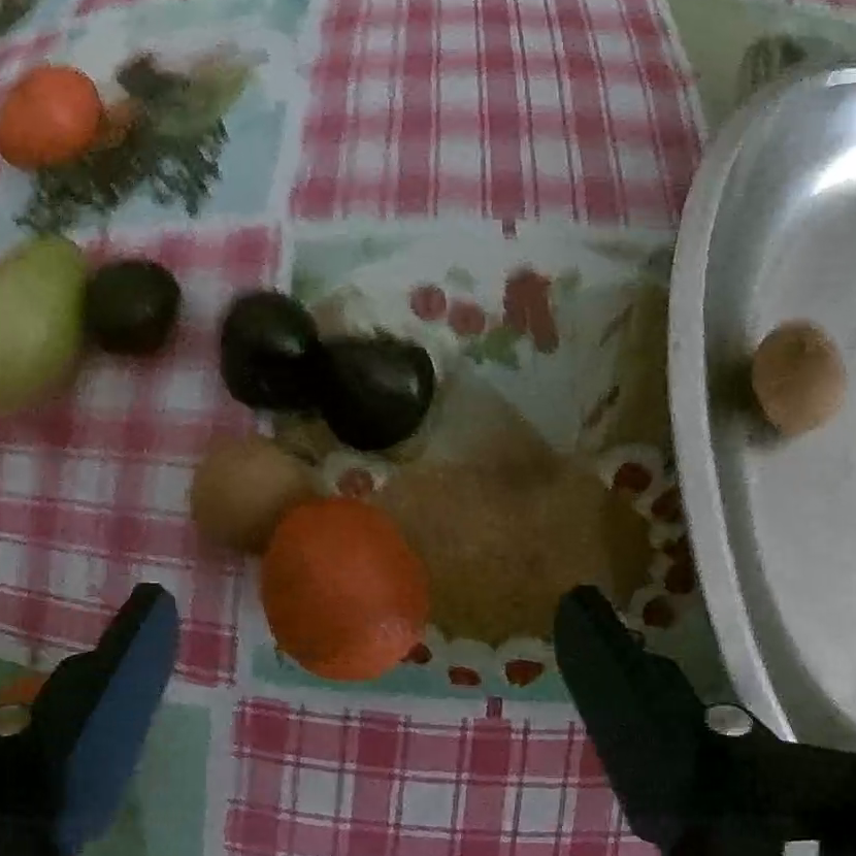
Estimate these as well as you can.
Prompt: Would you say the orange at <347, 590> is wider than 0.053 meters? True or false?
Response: False

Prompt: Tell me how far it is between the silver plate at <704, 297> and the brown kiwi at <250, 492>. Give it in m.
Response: Approximately 0.103 meters.

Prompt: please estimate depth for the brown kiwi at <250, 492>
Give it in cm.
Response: It's about 13.1 centimeters away.

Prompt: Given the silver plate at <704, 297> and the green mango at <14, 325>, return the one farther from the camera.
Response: That would be the green mango.

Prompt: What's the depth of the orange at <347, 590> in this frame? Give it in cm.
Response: 11.2 centimeters, roughly.

